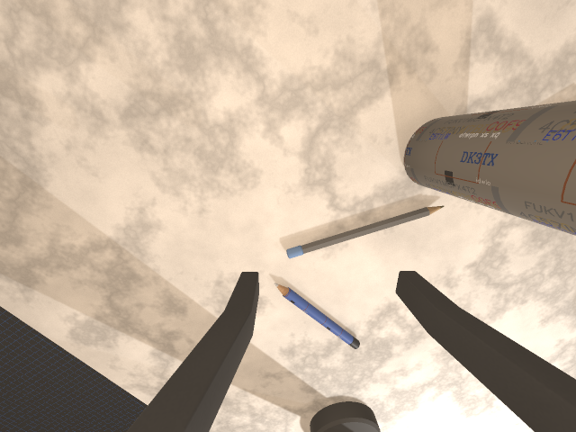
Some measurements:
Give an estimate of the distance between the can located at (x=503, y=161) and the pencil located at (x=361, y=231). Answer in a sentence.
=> As the crow flies, the can located at (x=503, y=161) to the pencil located at (x=361, y=231) is 103 mm.
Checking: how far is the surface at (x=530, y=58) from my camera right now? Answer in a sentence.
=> In this image, the depth of the surface at (x=530, y=58) is roughly 156 mm.
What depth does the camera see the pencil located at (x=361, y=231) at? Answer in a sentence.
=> The distance between the lens and the pencil located at (x=361, y=231) is 186 mm.
